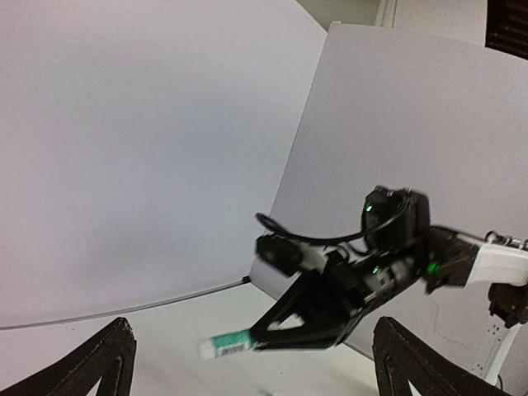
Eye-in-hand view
**Say whether the arm needs to shift left or right to align with the green glue stick.**
left

**Along the approach direction, how far must the gripper still advance to reach the green glue stick in centimetres?**
8.4 cm

